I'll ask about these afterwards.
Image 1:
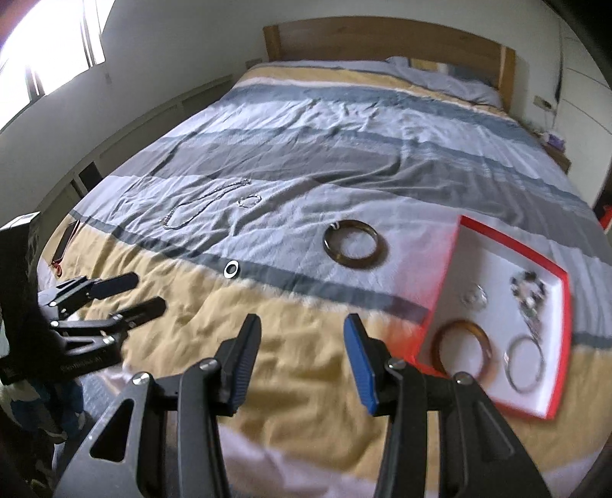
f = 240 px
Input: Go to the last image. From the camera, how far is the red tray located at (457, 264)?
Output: 25.2 centimeters
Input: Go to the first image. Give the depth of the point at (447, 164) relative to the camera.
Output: 39.5 centimeters
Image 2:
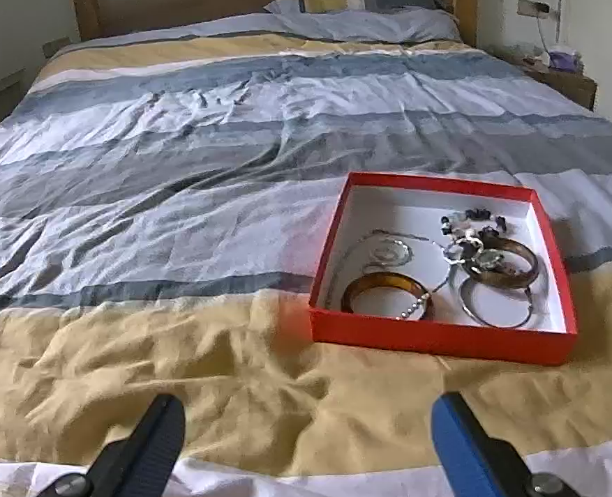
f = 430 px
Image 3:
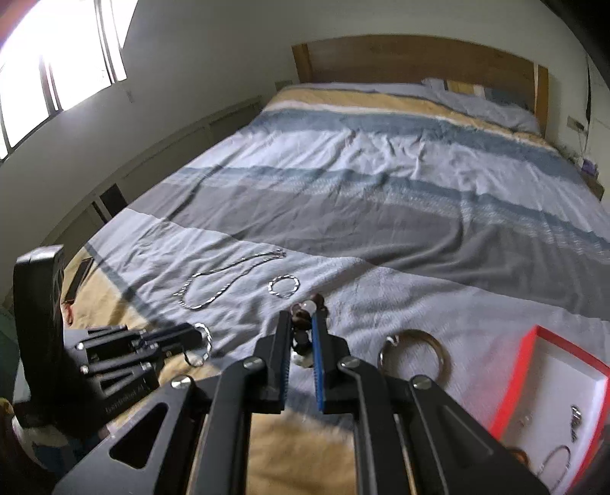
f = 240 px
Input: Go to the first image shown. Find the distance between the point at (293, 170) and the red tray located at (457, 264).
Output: 32.1 centimeters
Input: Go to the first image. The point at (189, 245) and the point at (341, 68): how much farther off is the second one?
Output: 69.6 centimeters
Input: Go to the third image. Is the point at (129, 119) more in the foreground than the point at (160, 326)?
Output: No
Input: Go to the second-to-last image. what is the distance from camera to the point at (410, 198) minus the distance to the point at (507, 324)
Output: 13.6 centimeters
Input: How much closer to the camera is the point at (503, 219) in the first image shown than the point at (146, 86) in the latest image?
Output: 60.2 centimeters
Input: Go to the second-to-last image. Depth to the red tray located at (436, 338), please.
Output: 29.0 centimeters
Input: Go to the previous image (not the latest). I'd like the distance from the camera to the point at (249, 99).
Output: 88.2 centimeters
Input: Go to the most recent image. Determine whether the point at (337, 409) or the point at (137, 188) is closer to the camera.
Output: The point at (337, 409)
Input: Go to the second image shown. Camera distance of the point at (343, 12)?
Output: 152.9 centimeters
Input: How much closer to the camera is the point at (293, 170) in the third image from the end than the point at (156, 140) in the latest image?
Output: 68.9 centimeters
